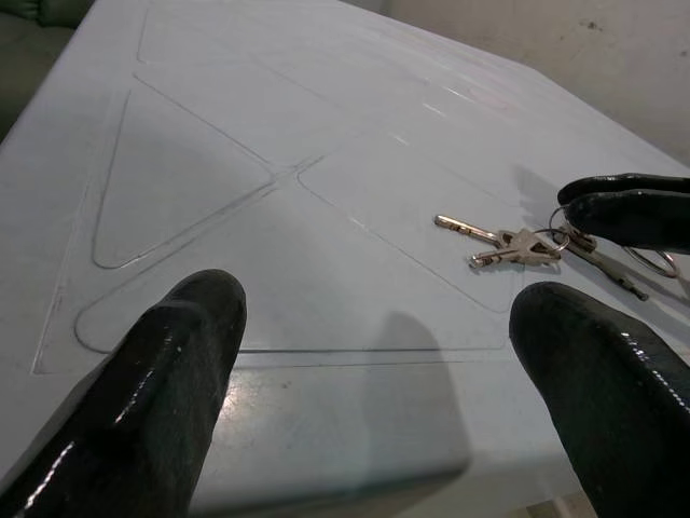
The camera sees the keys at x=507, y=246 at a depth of 8 in.
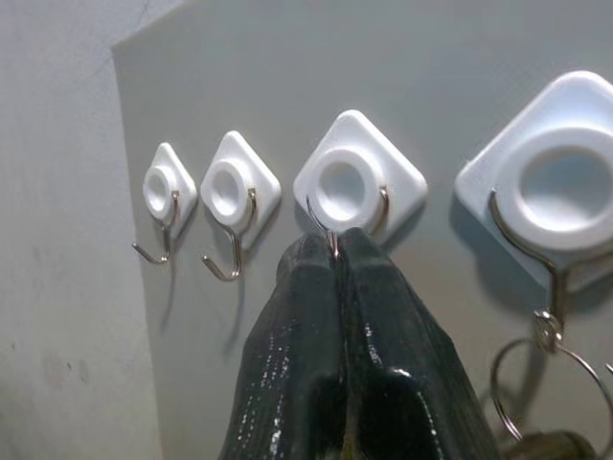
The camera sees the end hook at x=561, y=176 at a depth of 4 in.
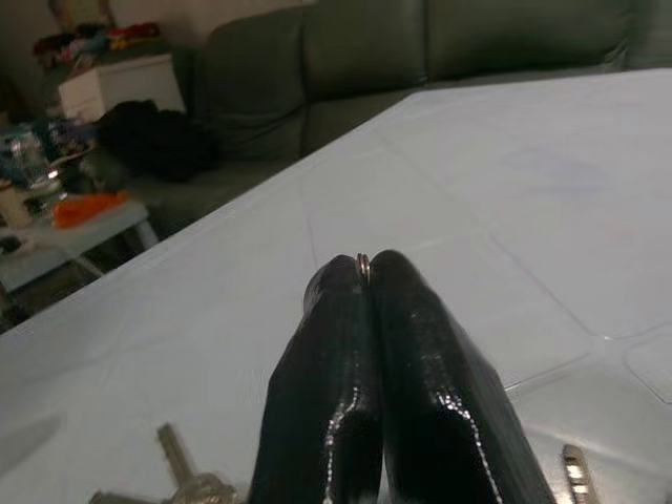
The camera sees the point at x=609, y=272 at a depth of 8 in.
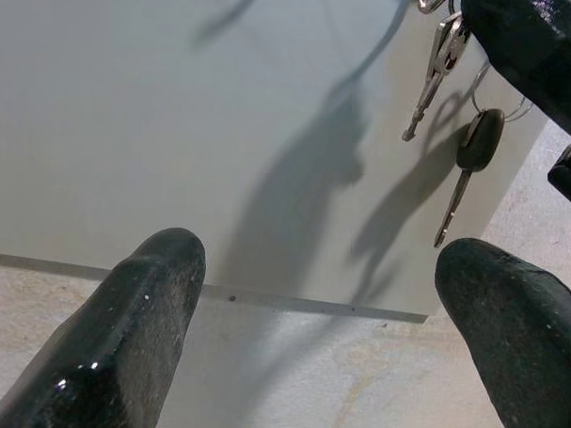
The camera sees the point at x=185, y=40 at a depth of 6 in.
